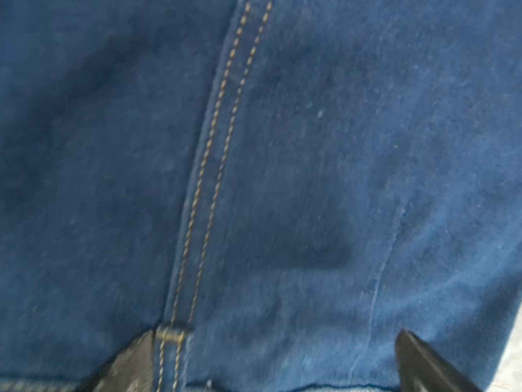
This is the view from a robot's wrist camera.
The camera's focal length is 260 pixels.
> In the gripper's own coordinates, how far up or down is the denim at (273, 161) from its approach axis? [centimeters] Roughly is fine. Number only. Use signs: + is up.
5
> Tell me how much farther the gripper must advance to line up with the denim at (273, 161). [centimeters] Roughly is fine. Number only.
3
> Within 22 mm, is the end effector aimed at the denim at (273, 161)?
No
